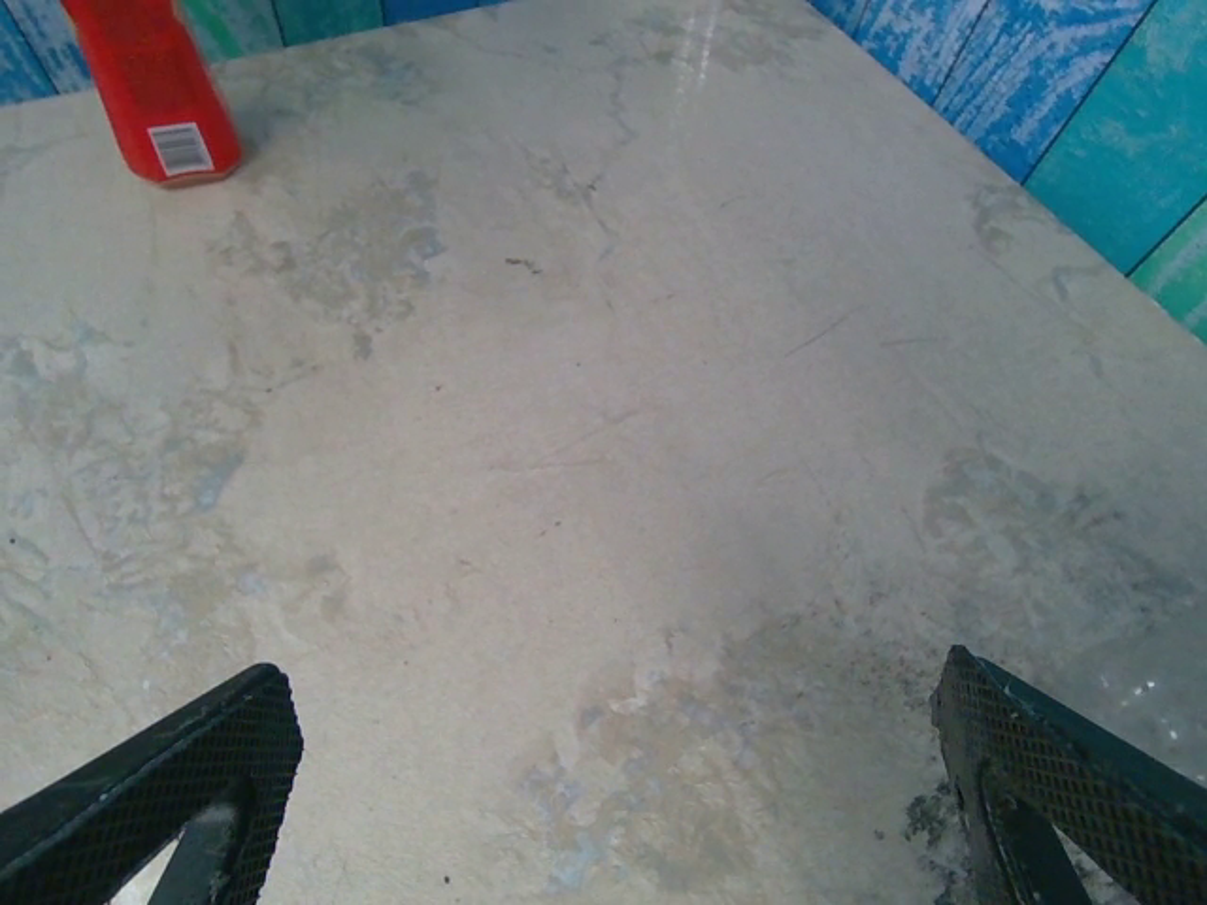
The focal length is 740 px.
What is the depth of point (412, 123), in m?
0.477
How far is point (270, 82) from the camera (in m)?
0.489
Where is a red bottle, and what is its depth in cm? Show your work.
Location: (170, 117)
Opposite edges: (104, 104), (204, 65)
Span in the image = √((204 − 104)² + (104 − 65)²) = 107 px
Physical span ≈ 5.5 cm
Distance = focal length × physical span ÷ span in the image = 740 × 5.5 ÷ 107 = 38.0 cm
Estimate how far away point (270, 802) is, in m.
0.089
